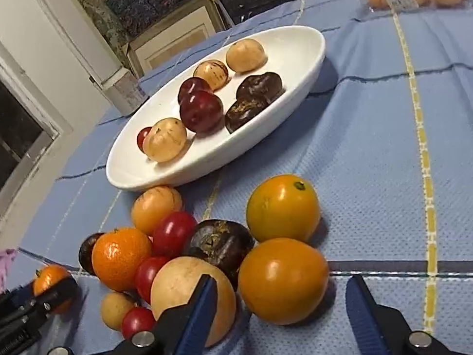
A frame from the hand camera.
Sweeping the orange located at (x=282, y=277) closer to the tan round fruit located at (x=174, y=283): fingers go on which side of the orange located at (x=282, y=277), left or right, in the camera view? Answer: right
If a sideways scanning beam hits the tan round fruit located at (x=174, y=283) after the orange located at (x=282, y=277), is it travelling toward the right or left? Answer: left
